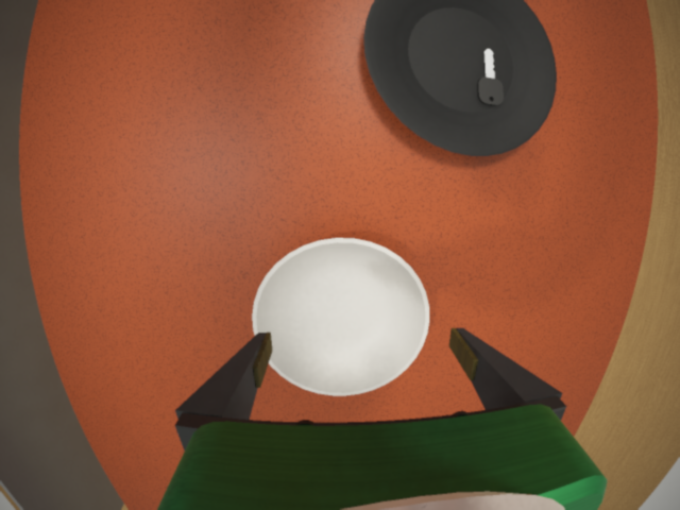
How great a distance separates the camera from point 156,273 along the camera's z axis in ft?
0.844

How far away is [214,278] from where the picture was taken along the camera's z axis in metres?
0.260

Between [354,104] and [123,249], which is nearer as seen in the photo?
[354,104]

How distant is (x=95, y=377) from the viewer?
11.34 inches

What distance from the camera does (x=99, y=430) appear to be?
1.024 ft

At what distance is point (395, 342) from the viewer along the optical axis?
0.263 m

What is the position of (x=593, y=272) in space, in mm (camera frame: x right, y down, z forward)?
(256, 18, 270)

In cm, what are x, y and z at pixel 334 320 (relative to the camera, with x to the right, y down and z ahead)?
(-0.5, 5.3, 26.8)

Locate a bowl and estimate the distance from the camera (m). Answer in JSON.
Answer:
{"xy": [342, 316], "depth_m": 0.267}

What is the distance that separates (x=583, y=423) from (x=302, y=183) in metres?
2.380

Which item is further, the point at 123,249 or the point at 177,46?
the point at 123,249

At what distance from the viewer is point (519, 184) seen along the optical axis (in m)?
0.246

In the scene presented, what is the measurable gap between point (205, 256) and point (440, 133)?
203mm

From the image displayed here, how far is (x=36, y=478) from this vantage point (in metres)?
0.311

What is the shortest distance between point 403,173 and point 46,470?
2.416ft

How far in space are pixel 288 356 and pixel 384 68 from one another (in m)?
0.230

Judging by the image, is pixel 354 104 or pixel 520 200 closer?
pixel 354 104

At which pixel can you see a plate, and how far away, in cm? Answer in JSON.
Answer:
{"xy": [448, 67], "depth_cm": 21.6}

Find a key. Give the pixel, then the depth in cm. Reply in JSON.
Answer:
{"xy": [490, 83], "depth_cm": 21.6}

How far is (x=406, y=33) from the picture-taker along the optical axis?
0.679ft
